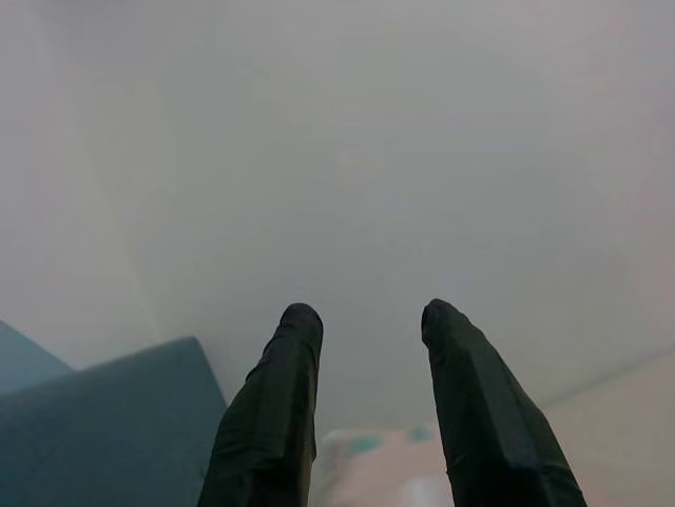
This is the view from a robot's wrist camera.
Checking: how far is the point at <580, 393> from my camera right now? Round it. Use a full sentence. The camera depth at the point at <580, 393> is 87 centimetres.
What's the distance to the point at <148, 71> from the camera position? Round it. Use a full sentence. The point at <148, 71> has a depth from the camera of 87 centimetres.
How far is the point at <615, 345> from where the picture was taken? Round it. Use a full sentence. The distance between the lens and the point at <615, 345> is 88 centimetres.
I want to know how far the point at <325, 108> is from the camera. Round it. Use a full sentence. The picture puts the point at <325, 108> at a depth of 88 centimetres.
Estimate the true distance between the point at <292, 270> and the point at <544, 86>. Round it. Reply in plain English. Straight-line distance, the point at <292, 270> to the point at <544, 86>: 65 centimetres.
